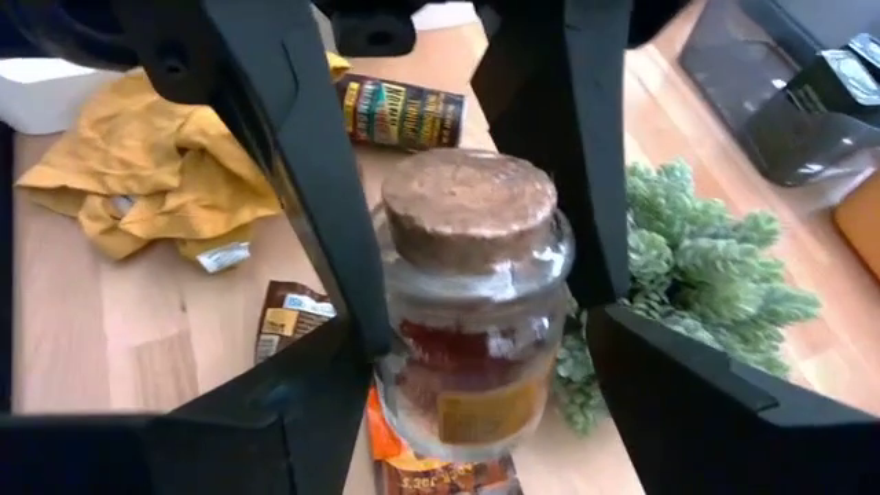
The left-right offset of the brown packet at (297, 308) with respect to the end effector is 9 cm left.
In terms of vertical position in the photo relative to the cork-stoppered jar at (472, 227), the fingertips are further down.
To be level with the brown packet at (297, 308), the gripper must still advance 14 cm.
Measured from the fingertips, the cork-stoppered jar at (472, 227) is 5 cm away.
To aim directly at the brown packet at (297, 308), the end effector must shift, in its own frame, down.
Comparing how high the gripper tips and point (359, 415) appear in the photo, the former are higher.
